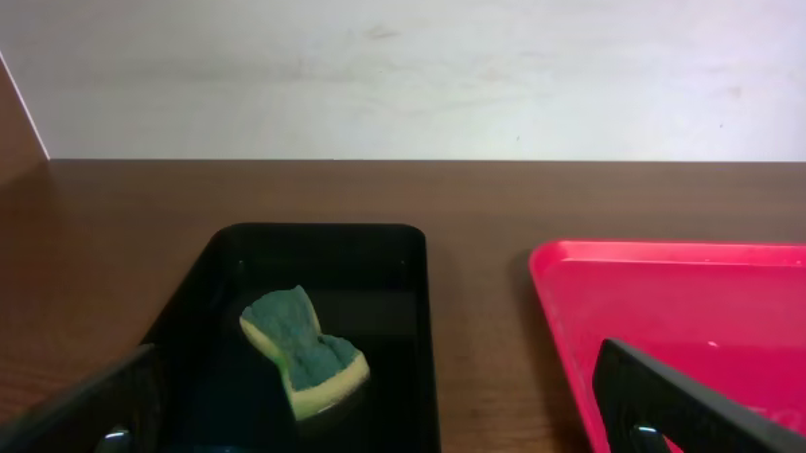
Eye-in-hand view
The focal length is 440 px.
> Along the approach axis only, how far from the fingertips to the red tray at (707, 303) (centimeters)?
Still 21.5cm.
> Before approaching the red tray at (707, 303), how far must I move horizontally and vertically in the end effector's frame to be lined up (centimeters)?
You'd move 26.6cm right and 15.1cm down.
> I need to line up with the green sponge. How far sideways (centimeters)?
For the green sponge: 3.8cm left.
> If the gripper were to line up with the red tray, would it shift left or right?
Right!
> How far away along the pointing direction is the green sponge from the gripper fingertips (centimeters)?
13.2cm ahead.
